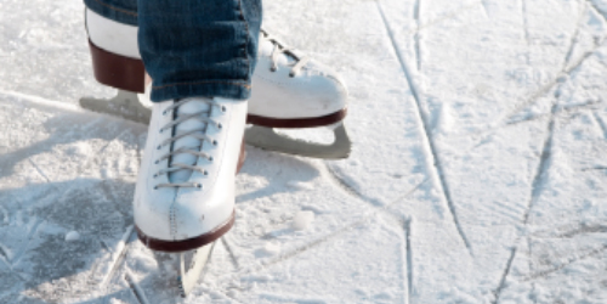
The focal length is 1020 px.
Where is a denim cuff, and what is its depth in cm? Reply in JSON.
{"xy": [202, 90], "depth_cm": 96.3}
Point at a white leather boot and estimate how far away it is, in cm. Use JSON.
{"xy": [188, 173], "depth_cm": 93.0}
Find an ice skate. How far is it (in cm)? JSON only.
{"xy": [267, 102], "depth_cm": 108.1}
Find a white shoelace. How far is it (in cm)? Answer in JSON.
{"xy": [192, 134], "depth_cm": 95.1}
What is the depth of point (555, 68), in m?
1.237
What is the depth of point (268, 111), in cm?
108.8
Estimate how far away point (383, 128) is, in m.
1.150
